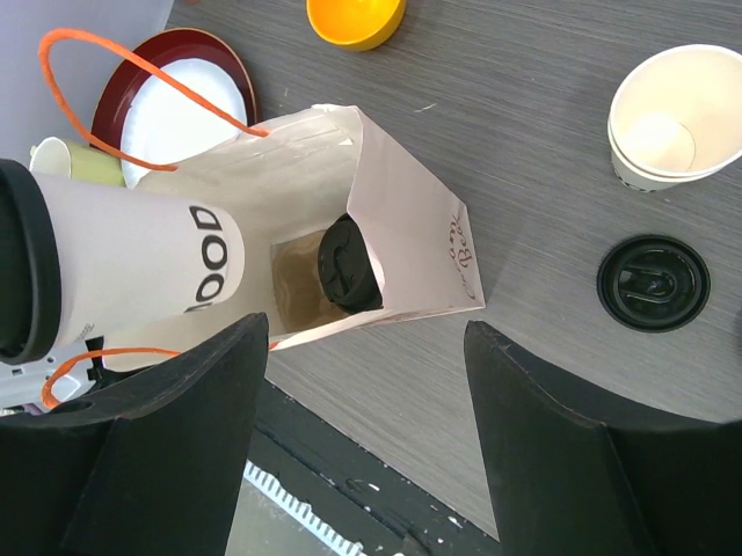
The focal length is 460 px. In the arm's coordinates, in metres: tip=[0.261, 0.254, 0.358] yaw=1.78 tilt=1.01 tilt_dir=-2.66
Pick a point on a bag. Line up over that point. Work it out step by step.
Bag: at (322, 165)
Going straight down, the gripper lands at: (500, 319)
Offset right in the image ≈ -0.094 m
Offset up in the image ≈ 0.110 m
Image right, in the arm's axes = (cos(yaw), sin(yaw)) = (cos(1.78), sin(1.78)) = (-0.208, 0.978)
Image up, in the arm's axes = (-sin(yaw), cos(yaw)) = (-0.978, -0.208)
Move = offset right × image right + offset up × image up = -0.094 × (-0.208, 0.978) + 0.110 × (-0.978, -0.208) = (-0.088, -0.115) m
New position = tip + move = (0.261, 0.254) + (-0.088, -0.115) = (0.173, 0.139) m
Distance to move = √((-0.088)² + (-0.115)²) = 0.145 m
Lined up before moving (within 0.02 m)? 0.145 ≥ 0.02, so no
